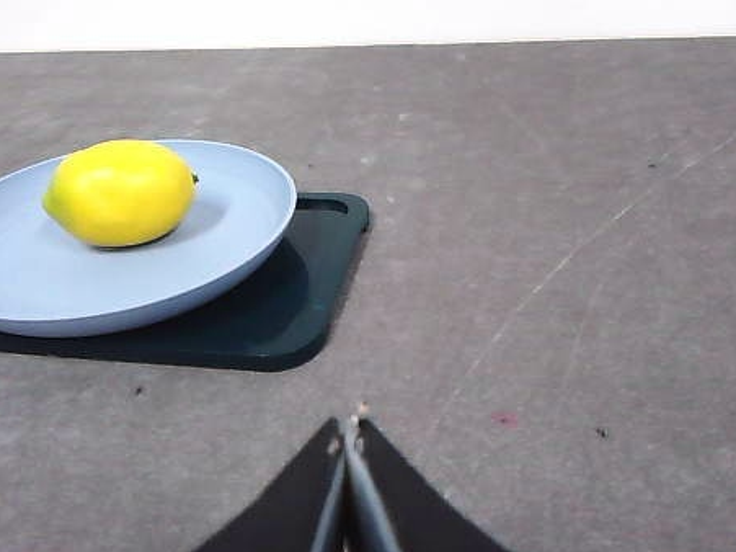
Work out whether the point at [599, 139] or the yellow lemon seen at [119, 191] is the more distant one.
the point at [599, 139]
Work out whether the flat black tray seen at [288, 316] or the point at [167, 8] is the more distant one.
the point at [167, 8]
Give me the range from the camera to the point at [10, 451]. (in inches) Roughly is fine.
12 inches
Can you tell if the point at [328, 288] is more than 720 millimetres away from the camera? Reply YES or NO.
NO
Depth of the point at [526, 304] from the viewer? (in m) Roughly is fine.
0.36 metres
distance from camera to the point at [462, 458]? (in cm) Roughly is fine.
28 centimetres
